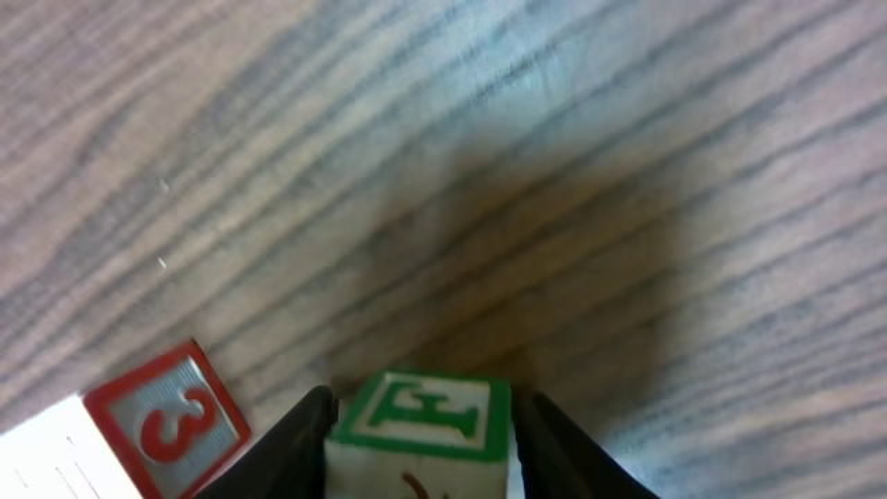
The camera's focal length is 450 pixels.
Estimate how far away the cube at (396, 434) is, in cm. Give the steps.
Physical size ~ 3.0 cm
Edge pixels: (330, 434), (507, 434)
Size in the image = 507 - 330 = 177 px
Depth = focal length * physical size / size in the image = 450 * 3.0 / 177 = 7.6 cm
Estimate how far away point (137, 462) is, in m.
0.081
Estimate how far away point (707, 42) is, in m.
0.082
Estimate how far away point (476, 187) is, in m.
0.093
